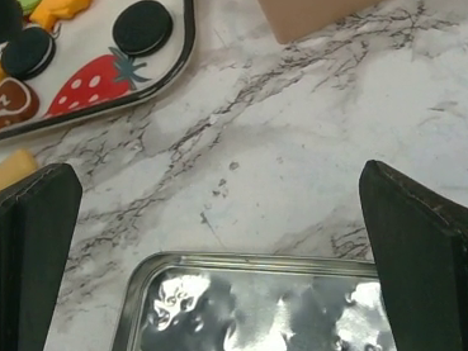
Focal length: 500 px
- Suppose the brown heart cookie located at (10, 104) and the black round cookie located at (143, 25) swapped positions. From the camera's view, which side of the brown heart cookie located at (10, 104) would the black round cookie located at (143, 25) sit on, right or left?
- Left.
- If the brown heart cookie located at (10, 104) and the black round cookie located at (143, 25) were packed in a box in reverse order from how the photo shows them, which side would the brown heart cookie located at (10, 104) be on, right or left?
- Right.
